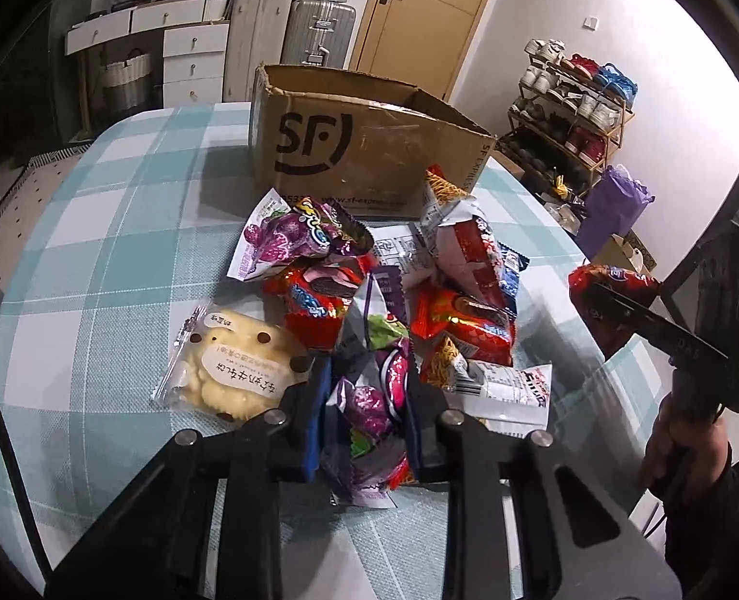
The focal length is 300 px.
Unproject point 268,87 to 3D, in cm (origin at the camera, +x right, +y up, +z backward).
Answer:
(-7.0, 14.7, -15.8)

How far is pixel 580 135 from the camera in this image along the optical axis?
1094 millimetres

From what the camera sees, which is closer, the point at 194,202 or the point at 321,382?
the point at 321,382

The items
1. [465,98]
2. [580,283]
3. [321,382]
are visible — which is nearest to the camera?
[321,382]

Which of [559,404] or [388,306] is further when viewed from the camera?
[559,404]

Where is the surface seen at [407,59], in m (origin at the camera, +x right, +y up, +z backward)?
(0.306, 1.854, -1.729)

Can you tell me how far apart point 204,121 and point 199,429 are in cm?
42.6

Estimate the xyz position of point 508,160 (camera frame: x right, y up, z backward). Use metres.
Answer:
(0.830, 0.817, -1.483)

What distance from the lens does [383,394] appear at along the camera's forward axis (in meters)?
0.095

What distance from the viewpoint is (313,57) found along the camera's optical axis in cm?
120.7

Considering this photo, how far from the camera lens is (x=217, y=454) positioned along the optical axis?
0.211 ft

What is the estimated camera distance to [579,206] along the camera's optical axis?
100.3 centimetres

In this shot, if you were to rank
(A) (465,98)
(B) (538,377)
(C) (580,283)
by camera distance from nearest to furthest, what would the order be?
(B) (538,377)
(C) (580,283)
(A) (465,98)

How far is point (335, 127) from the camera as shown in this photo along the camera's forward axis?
0.607 feet

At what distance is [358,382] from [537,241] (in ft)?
1.202

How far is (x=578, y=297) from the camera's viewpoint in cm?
20.4

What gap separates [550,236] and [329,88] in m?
0.373

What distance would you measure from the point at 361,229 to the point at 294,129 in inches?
3.48

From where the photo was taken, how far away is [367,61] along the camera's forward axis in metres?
1.679

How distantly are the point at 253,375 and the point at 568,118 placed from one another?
193.1cm

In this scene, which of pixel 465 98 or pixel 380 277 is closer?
pixel 380 277

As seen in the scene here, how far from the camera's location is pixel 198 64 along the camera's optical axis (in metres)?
1.000

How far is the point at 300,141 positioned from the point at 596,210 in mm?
1545
